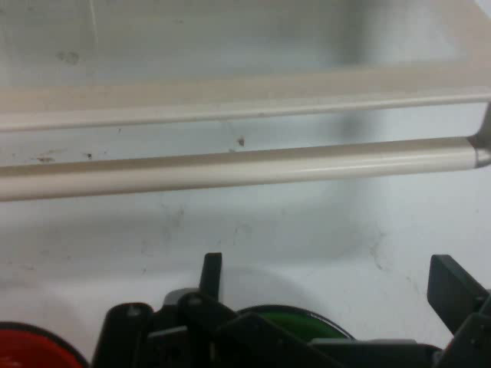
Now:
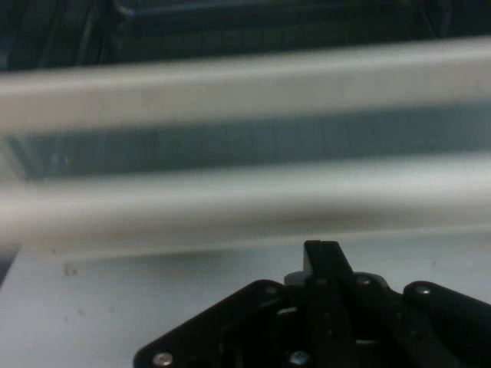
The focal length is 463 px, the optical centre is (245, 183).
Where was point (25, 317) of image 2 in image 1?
out of view
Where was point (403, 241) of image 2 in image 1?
out of view
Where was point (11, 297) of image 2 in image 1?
out of view
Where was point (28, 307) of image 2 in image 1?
out of view
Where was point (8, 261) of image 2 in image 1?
out of view
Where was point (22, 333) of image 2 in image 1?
out of view
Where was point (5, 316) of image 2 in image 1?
out of view
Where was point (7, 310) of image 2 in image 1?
out of view
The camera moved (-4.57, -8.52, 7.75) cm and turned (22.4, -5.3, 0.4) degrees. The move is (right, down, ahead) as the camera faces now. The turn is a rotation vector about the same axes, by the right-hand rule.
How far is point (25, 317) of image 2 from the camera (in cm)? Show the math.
In image 1: out of view, so can't triangulate
Estimated depth: about 40.5 cm
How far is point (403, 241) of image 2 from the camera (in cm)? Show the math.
In image 1: out of view, so can't triangulate
Estimated depth: about 43.1 cm
